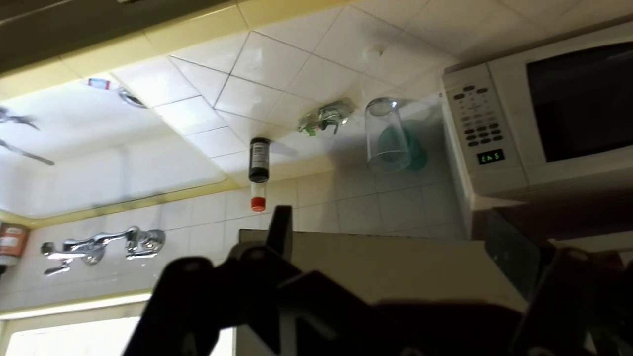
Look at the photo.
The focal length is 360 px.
- range to pixel [559, 186]: 535 millimeters
- pixel [347, 31] compared to the faucet located at [94, 253], nearer: pixel [347, 31]
- nearer the camera, pixel [188, 183] or pixel [608, 90]: pixel [608, 90]
- pixel [438, 222] depth estimate: 873 millimeters
- line length pixel [608, 90] to the faucet located at [94, 253]: 1159 millimeters
- pixel [599, 122] observed depth: 532 millimeters
- estimated depth of pixel [463, 143]: 588 millimeters
- Euclidean pixel [559, 186]–pixel [347, 31]: 396 millimeters
